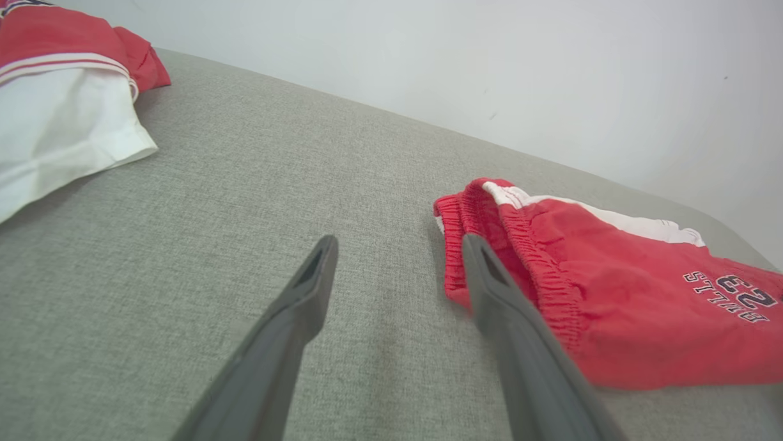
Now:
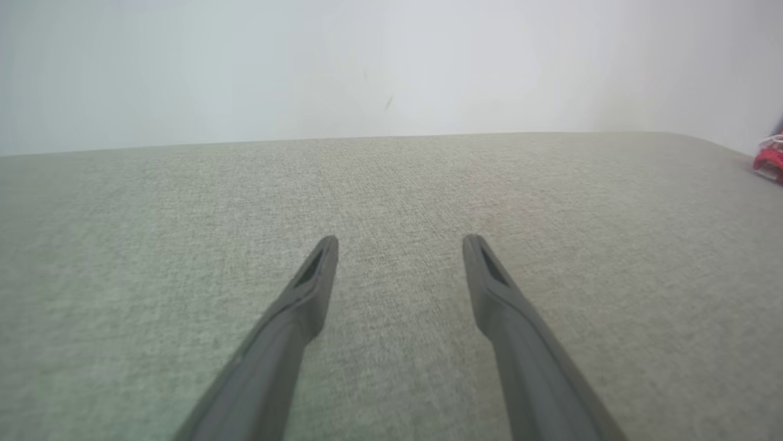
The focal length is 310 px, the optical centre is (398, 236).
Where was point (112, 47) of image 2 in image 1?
[325, 52]
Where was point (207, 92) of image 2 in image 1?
[366, 98]
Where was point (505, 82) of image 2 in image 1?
[566, 160]
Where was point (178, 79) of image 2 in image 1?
[354, 84]
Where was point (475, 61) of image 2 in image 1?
[549, 138]
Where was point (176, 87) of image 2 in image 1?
[350, 88]
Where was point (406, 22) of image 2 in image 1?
[512, 98]
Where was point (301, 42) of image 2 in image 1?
[438, 88]
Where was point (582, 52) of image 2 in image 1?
[632, 158]
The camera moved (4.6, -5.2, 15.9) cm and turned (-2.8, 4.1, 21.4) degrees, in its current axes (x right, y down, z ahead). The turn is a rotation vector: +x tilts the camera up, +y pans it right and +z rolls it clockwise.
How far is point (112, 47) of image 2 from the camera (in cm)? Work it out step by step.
Match in image 1: (325, 52)
Lens distortion: too large to triangulate
Estimated depth ≈ 30.2 cm
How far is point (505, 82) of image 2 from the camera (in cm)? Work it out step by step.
Match in image 1: (566, 160)
Lens distortion: small
With the camera's turn undone = (566, 160) rotated by (2.8, -4.1, -21.4) degrees = (501, 95)
Shift in y = 95 - 82 = 13 px
Pixels from centre = 95 - 236 = -141 px
Depth = (focal length * move down - pixels from centre * move ahead) / shift = (310 * (-5.2) - (-141) * 15.9) / 13 = (-1612 - (-2241.9)) / 13 = 629.9 / 13 = 48.5 cm
